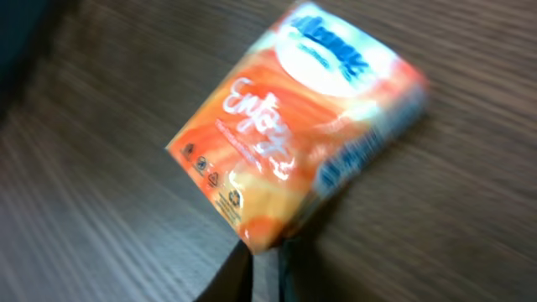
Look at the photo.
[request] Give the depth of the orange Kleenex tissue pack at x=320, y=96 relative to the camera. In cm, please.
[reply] 7.9
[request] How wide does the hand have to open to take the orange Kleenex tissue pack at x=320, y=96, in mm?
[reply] 70
